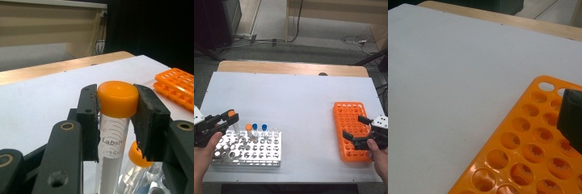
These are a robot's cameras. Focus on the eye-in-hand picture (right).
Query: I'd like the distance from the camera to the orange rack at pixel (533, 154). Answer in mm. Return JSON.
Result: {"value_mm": 168}
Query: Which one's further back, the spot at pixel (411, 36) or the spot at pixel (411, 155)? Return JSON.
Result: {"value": "spot at pixel (411, 36)"}
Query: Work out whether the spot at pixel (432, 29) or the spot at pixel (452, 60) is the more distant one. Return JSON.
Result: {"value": "spot at pixel (432, 29)"}
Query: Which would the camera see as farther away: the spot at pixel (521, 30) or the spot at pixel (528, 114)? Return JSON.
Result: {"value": "spot at pixel (521, 30)"}
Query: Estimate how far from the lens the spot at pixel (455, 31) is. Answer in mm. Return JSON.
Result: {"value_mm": 431}
